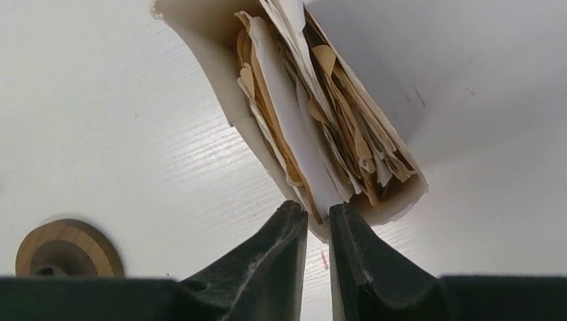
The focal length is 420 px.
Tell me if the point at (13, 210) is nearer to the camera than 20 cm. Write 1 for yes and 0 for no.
0

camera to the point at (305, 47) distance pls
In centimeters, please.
Its depth is about 17.7 cm.

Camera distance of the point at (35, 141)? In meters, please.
The point at (35, 141) sits about 0.383 m away.

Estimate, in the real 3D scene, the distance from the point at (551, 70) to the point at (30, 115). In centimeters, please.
Estimated: 41.8 cm.

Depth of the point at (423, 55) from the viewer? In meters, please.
About 0.285 m from the camera.

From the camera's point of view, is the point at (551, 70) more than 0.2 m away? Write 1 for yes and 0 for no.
1

